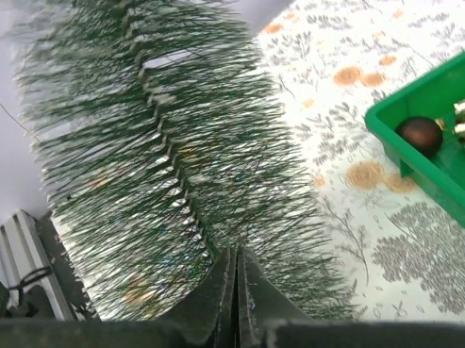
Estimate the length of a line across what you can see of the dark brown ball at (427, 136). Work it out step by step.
Real size ≈ 4.2 cm
Endpoints: (407, 119), (440, 147)
Size in the image = √((440 - 407)² + (147 - 119)²) = 43 px
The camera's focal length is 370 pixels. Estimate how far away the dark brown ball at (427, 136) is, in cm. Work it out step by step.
Depth = focal length × real size / size in the image = 370 × 4.2 / 43 = 36.1 cm
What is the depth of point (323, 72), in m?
0.541
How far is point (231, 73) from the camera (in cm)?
18.7
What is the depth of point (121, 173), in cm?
17.1
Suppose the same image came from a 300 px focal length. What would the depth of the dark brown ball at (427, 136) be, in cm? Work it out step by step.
Depth = focal length × real size / size in the image = 300 × 4.2 / 43 = 29.3 cm
